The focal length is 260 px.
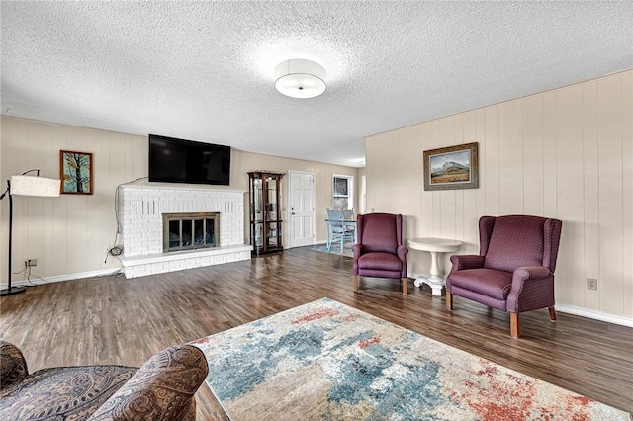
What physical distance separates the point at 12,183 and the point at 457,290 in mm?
5335

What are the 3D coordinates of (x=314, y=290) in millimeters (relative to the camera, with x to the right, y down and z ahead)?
(-33, 1076, 3559)

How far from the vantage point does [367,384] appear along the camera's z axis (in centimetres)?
165

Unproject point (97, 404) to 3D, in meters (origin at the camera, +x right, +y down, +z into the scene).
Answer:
(-0.73, 0.65, 0.88)

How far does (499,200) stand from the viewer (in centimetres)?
329

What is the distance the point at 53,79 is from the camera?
8.56 ft

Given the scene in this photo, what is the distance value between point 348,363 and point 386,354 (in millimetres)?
315

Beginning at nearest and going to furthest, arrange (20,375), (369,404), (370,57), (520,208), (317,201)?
(20,375), (369,404), (370,57), (520,208), (317,201)

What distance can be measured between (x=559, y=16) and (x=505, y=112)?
1606 mm

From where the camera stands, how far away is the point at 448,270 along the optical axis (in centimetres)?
372

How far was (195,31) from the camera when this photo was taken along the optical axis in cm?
194

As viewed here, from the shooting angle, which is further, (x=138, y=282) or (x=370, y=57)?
(x=138, y=282)

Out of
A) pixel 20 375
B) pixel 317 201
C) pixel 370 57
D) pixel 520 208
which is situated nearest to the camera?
pixel 20 375

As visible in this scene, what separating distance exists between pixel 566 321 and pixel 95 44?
15.9 feet

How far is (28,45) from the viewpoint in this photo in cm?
207

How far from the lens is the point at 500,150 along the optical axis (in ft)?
10.8

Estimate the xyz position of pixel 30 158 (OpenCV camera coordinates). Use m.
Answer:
(-4.12, -0.75, 3.79)

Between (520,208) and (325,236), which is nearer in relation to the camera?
(520,208)

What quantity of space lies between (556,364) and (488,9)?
2494 mm

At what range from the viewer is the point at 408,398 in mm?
1532

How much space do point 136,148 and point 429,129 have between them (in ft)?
16.2

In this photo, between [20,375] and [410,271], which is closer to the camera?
[20,375]

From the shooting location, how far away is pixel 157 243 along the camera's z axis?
4.68 m
